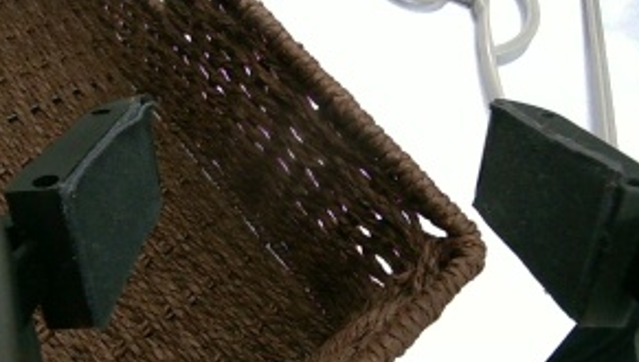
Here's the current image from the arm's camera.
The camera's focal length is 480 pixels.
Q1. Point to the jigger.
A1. Not in view.

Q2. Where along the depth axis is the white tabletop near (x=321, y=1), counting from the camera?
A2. 33.2cm.

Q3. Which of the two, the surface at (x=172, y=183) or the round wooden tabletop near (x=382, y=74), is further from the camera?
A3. No round wooden tabletop in this image.

